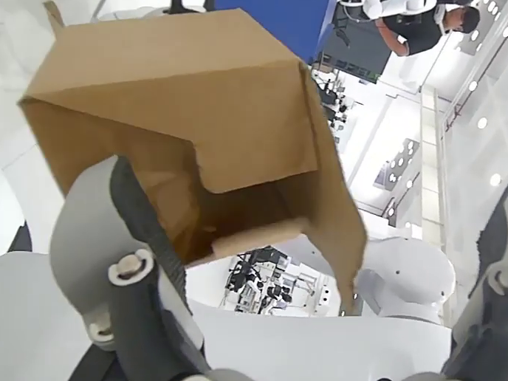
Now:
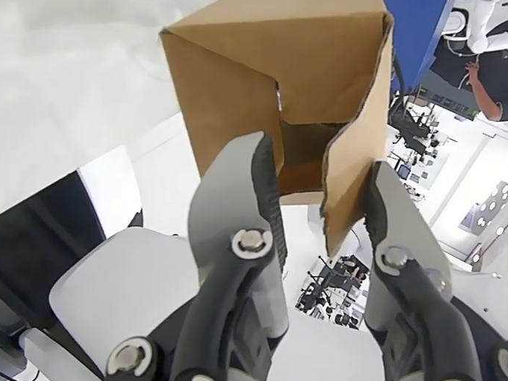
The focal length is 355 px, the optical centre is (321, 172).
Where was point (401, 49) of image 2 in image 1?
[298, 18]
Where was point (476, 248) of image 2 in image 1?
[390, 202]
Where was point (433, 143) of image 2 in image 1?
[342, 108]
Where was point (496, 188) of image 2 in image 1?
[402, 145]
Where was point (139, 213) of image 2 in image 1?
[24, 226]
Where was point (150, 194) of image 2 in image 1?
[33, 203]
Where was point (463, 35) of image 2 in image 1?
[358, 1]
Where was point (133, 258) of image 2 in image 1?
[15, 290]
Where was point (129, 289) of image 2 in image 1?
[17, 326]
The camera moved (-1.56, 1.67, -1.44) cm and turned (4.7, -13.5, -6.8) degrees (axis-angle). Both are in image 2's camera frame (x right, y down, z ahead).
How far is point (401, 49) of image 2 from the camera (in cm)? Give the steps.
Match in image 1: (298, 18)
Lens distortion: small
Corrected for the turn = (298, 18) rotated by (-4.7, 13.5, 6.8) degrees = (398, 52)
Shift in x = 398 - 401 = -3 px, too small to triangulate
Estimated depth: about 117.2 cm
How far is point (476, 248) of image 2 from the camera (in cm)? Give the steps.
Match in image 1: (390, 202)
Lens distortion: small
Corrected for the turn = (390, 202) rotated by (-4.7, 13.5, 6.8) degrees = (478, 249)
Shift in x = 478 - 476 = 2 px, too small to triangulate
Estimated depth: about 720.1 cm
